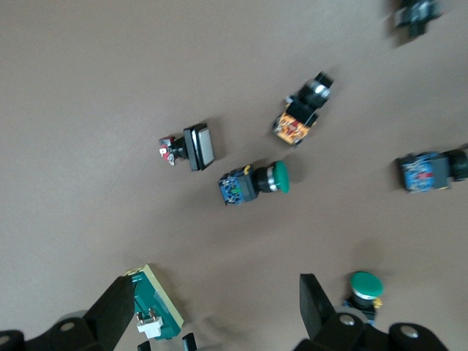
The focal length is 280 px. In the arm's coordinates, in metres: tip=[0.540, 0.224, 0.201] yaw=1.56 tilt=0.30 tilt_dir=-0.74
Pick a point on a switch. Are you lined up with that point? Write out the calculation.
Switch: at (155, 303)
Going straight down, the gripper lands at: (255, 177)
Gap right in the picture ≈ -0.146 m
Gap up in the picture ≈ -0.205 m
Picture right, in the arm's axes = (cos(yaw), sin(yaw)) = (cos(1.56), sin(1.56)) = (0.011, 1.000)
Picture up, in the arm's axes = (-sin(yaw), cos(yaw)) = (-1.000, 0.011)
Move = gap right × picture right + gap up × picture up = -0.146 × (0.011, 1.000) + (-0.205) × (-1.000, 0.011) = (0.203, -0.148) m
Target = tip + move = (0.540, 0.224) + (0.203, -0.148) = (0.743, 0.076) m
Length of the move = √(0.203² + (-0.148)²) = 0.251 m
Lined up (within 0.02 m)? 0.251 ≥ 0.02, so no
